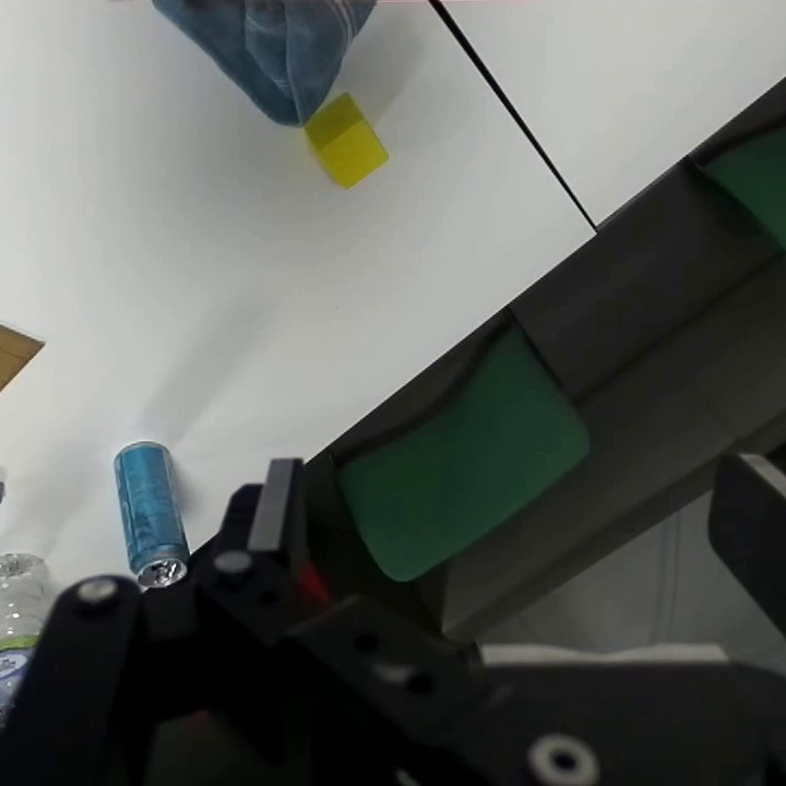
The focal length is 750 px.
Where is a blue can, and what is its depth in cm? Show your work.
Pixel: (157, 547)
Edges: (123, 519), (178, 510)
Size in the image = √((178 − 123)² + (519 − 510)²) = 56 px
Physical size ≈ 6.1 cm
Distance from the camera = focal length × physical size / size in the image = 750 × 6.1 / 56 = 81.7 cm
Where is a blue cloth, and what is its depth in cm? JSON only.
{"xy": [274, 42], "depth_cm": 59.4}
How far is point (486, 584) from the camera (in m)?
1.879
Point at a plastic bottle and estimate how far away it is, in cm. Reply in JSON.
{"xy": [16, 574], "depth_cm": 98.5}
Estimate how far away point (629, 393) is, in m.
1.786
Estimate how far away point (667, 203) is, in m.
1.410
